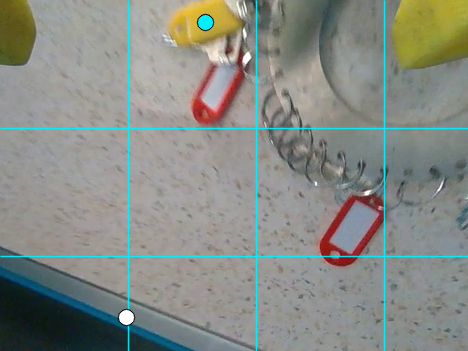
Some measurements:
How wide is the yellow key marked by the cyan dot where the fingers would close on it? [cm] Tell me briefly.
About 2.6 centimetres across.
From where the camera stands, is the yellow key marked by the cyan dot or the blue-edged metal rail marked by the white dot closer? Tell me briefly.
Closer: the yellow key
